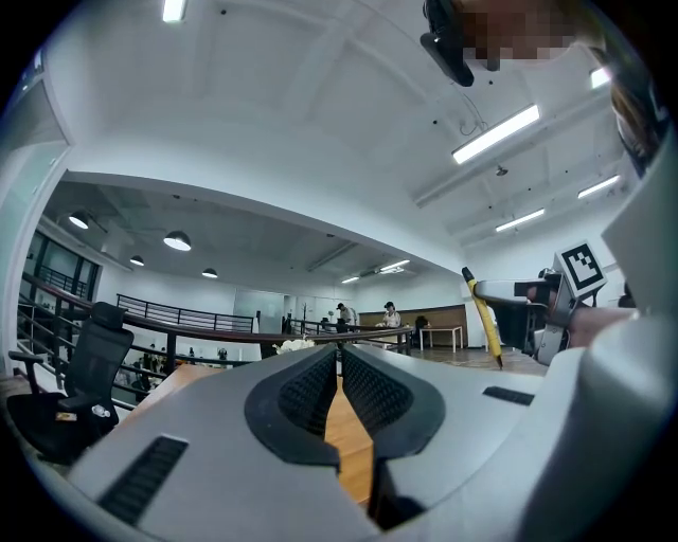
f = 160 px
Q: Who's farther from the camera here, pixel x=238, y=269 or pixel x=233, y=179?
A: pixel x=238, y=269
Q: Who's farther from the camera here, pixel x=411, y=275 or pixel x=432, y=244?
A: pixel x=411, y=275
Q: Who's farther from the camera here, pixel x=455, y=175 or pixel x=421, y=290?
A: pixel x=421, y=290
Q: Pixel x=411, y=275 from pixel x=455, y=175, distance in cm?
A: around 424 cm
